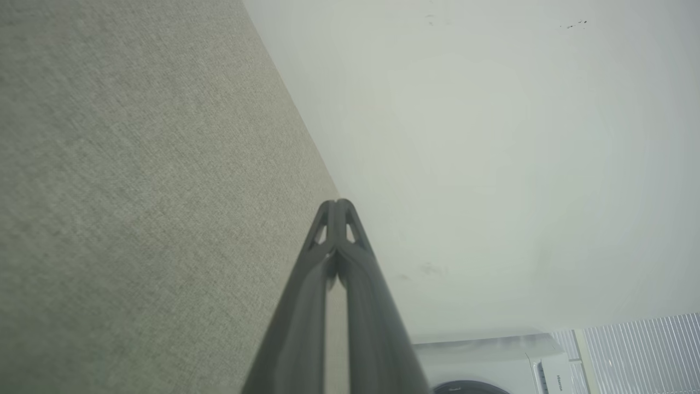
depth of the white appliance -> 91 centimetres
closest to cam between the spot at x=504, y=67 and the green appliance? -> No green appliance in view, so I can't say.
